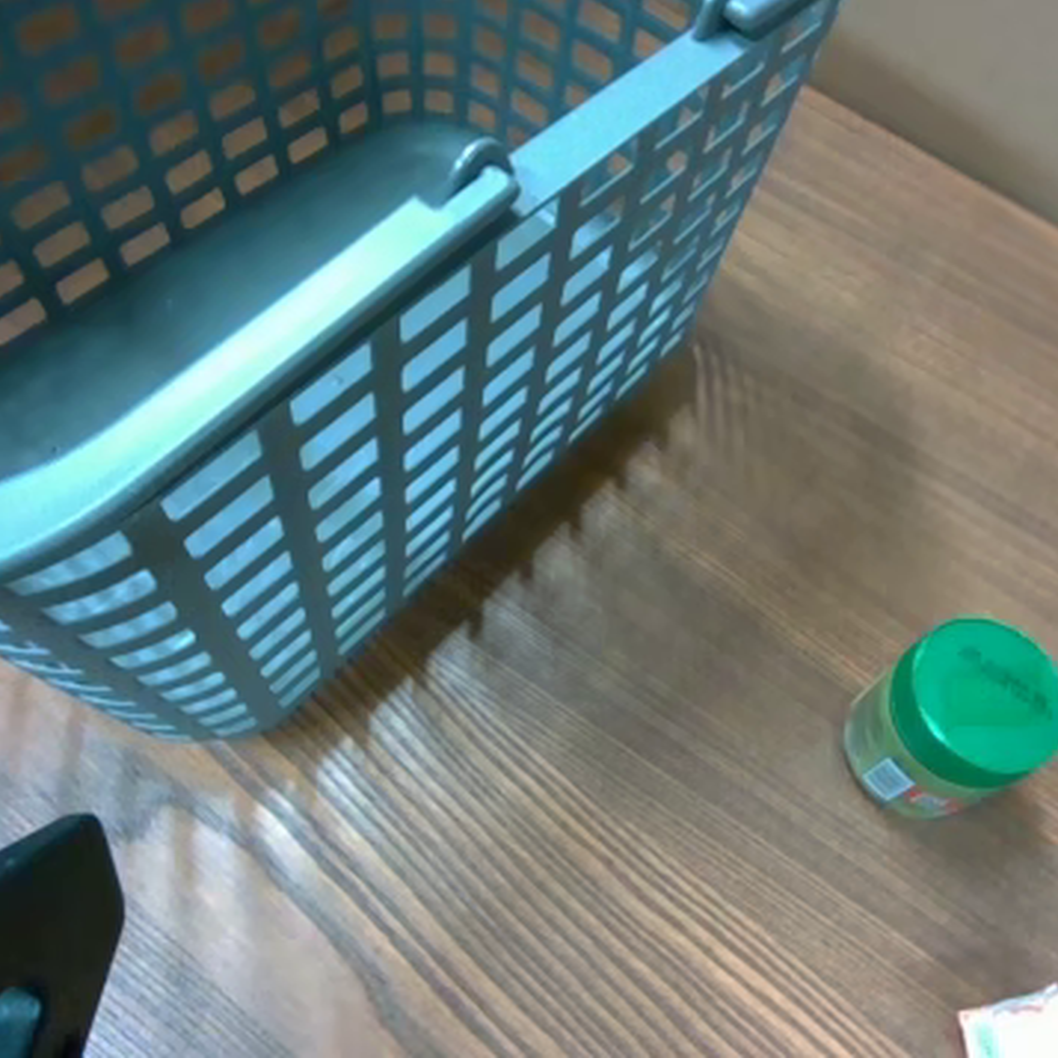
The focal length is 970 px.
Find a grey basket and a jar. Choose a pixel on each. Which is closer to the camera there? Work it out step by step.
Grey basket: pixel (170, 283), depth ≈ 50.9 cm
Jar: pixel (961, 721), depth ≈ 37.3 cm
Comparison: 37.3 < 50.9
Closer: jar
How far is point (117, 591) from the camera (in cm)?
22.9
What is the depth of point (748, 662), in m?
0.467
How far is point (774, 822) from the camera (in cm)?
43.0
